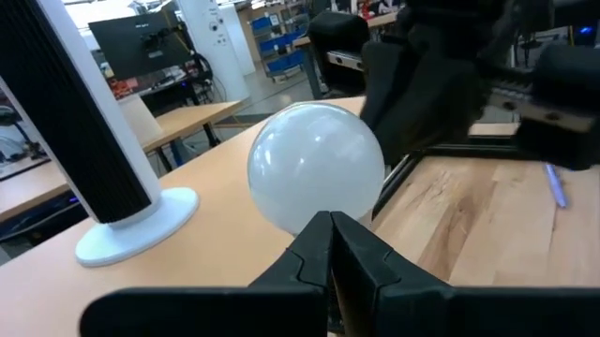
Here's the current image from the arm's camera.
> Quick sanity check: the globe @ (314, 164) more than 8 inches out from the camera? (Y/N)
N.
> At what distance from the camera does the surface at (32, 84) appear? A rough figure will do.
55 centimeters.
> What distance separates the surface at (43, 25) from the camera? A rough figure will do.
53 centimeters.
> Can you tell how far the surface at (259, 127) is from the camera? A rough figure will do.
124 centimeters.
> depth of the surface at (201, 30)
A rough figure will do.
433 centimeters.
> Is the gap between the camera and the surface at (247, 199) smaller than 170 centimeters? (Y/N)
Y.
